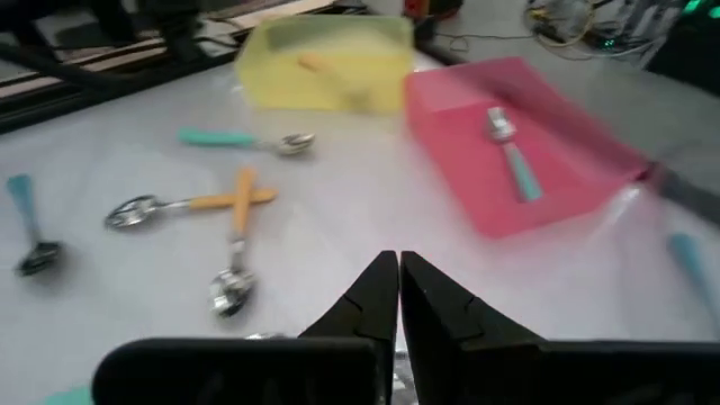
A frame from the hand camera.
What is the depth value of point x=640, y=223 (m)? Round it. Return JSON.

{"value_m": 0.42}

Please report the distance between the lens and point x=177, y=268. [m] Round it. Return JSON.

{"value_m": 0.38}

Which is farther from the spot the photo was taken from, point x=206, y=125 or point x=267, y=179? Return JSON.

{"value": "point x=206, y=125"}

What's the distance to point x=146, y=159 from the camera position (m)? Round it. Return JSON.

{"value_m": 0.49}

